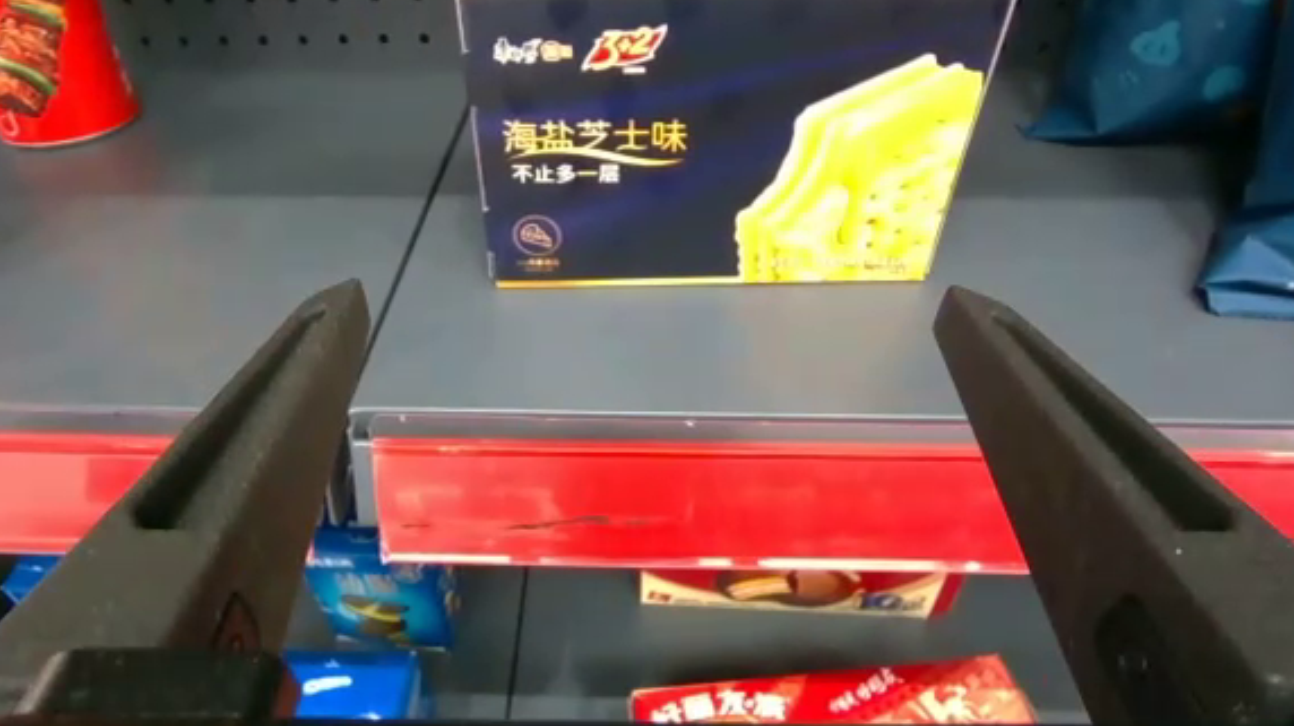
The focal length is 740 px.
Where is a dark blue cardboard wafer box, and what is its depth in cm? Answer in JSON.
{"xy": [727, 105], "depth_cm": 24.4}
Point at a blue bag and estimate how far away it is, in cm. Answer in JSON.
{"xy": [1163, 73], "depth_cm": 33.4}
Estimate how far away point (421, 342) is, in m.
0.261
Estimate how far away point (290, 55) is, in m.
0.450
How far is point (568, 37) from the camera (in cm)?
23.0
